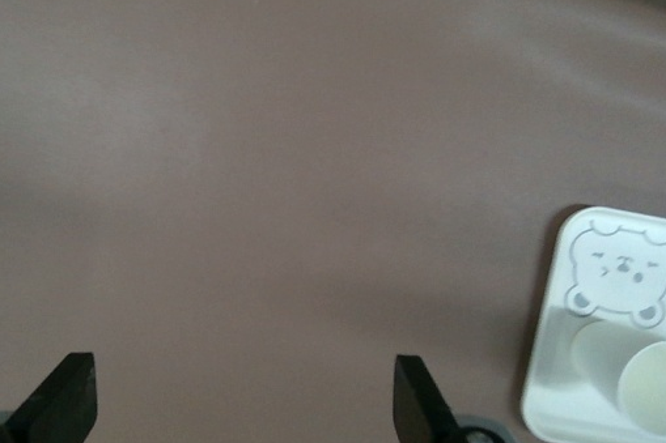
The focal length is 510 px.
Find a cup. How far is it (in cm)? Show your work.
Pixel: (640, 370)
Edge pixels: (624, 414), (645, 333)
Size in pixels = √((645 − 624)² + (414 − 333)²) = 84 px
Real size ≈ 6.5 cm
Depth = focal length × real size / size in pixels = 510 × 6.5 / 84 = 39.5 cm
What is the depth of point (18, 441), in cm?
11.2
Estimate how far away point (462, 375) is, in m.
0.471
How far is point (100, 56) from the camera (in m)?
0.461
